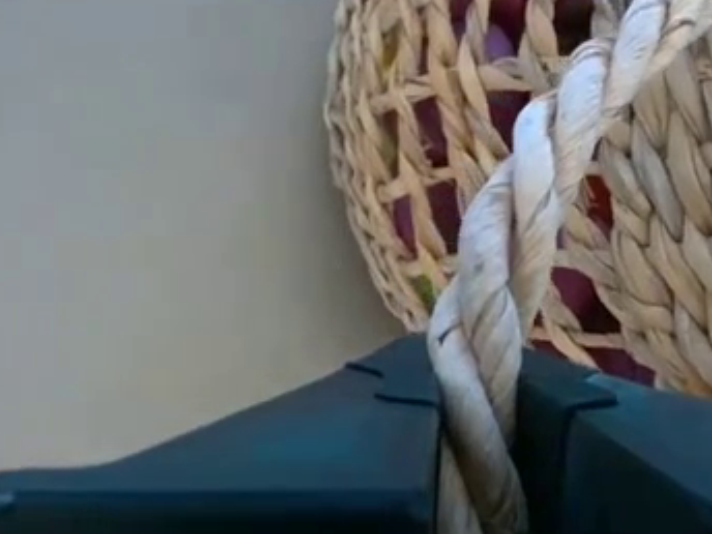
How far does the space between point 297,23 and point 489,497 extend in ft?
1.01

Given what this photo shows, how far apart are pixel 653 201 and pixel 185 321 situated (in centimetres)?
21.1

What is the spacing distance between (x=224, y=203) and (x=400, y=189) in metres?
0.13

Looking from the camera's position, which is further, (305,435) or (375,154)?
(375,154)

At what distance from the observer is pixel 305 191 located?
0.33 metres

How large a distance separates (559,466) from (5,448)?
270 mm

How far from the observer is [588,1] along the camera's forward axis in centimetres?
16.6

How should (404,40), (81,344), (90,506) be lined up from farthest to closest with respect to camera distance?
(81,344)
(404,40)
(90,506)

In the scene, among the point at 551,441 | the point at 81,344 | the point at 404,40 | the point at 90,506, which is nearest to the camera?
the point at 90,506

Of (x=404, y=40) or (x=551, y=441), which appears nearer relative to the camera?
(x=551, y=441)

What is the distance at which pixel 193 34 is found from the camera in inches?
12.98

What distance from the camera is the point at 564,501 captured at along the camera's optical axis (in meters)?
0.07

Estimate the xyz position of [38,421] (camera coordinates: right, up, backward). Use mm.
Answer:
(-130, -63, -282)

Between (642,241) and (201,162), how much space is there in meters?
0.22

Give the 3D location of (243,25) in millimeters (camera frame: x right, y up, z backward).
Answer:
(-56, 121, -336)

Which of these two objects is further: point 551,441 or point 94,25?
point 94,25

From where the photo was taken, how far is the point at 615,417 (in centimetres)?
6.2

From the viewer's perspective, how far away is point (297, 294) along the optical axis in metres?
0.31

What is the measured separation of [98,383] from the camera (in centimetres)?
28.9

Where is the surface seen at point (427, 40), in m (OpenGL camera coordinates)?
(0.021, 0.067, -0.195)

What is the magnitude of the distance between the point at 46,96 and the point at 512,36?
0.23m

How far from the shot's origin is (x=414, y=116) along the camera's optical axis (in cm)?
20.1

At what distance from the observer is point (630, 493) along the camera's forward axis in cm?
5.2
